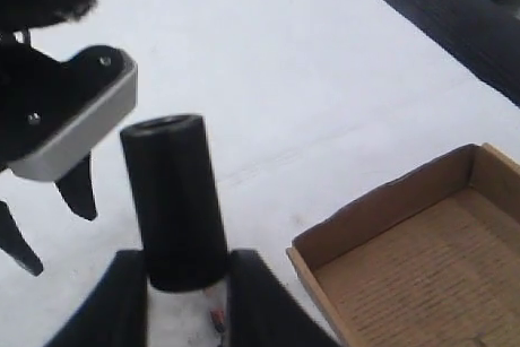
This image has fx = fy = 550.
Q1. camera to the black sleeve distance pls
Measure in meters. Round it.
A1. 0.11 m.

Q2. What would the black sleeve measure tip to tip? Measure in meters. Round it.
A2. 0.04 m.

